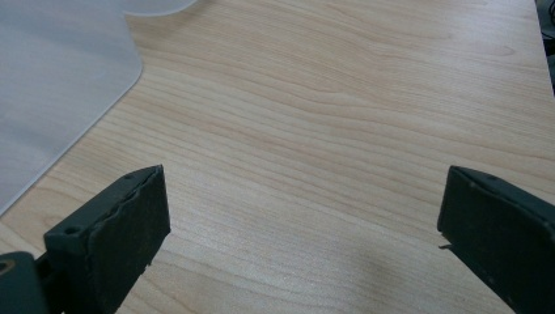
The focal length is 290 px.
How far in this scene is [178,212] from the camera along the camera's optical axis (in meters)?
0.135

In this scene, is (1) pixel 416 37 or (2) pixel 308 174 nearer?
(2) pixel 308 174

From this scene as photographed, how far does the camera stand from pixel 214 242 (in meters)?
0.127

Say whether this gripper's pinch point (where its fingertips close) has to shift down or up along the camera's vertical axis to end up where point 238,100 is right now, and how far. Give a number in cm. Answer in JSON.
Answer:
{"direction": "up", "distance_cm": 4.1}

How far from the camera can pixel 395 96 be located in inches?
7.16

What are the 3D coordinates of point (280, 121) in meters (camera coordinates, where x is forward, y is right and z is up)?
(0.168, 0.002, 0.021)

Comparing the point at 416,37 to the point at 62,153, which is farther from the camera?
the point at 416,37

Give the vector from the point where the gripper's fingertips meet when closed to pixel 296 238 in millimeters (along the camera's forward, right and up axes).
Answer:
(17, 0, -31)

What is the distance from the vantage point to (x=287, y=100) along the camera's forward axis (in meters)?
0.177

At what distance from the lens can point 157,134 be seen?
0.524 ft

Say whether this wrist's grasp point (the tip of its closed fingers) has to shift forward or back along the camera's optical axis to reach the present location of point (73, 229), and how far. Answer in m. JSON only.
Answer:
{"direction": "back", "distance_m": 0.055}

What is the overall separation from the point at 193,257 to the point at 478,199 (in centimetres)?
10.7

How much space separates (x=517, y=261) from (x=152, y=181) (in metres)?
0.093

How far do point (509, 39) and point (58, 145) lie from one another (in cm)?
31.8

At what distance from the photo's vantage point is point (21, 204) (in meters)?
0.135

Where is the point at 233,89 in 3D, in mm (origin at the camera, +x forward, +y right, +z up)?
(181, -27, 43)

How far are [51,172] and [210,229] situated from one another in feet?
0.295

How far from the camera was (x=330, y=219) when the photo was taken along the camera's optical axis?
0.445ft

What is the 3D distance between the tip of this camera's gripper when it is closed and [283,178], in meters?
0.035

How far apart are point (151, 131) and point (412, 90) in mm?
164

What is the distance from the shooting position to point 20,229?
0.420 feet

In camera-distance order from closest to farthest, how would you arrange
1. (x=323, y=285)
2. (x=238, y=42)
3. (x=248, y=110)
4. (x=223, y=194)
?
(x=323, y=285) → (x=223, y=194) → (x=248, y=110) → (x=238, y=42)

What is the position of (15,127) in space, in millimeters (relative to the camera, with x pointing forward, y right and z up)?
(152, -141, 16)

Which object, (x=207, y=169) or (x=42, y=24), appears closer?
(x=207, y=169)

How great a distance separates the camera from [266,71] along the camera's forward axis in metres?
0.191

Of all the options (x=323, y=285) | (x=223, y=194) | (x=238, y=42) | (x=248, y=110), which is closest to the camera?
(x=323, y=285)
